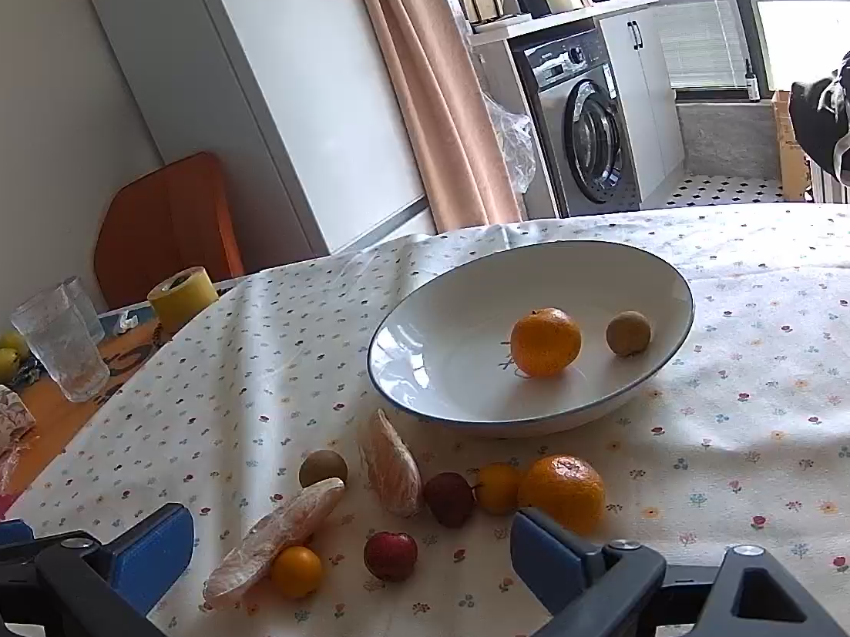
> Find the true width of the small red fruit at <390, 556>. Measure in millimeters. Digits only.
24
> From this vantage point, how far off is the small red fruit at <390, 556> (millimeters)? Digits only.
251
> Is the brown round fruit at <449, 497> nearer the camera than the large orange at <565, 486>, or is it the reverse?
large orange
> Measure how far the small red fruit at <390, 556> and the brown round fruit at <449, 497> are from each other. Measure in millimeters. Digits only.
41
